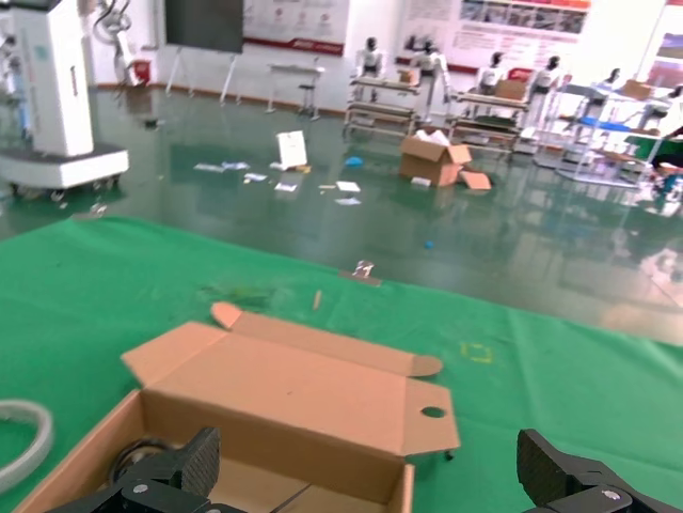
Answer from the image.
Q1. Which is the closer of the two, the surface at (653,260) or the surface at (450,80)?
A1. the surface at (653,260)

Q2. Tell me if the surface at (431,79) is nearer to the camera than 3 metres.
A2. nope

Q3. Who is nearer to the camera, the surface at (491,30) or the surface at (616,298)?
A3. the surface at (616,298)

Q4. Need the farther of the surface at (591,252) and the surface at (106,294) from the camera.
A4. the surface at (591,252)

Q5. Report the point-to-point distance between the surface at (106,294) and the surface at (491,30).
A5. 6.63 metres

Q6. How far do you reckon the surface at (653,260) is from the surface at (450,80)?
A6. 4.00 metres

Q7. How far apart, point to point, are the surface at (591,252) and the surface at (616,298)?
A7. 0.82 metres

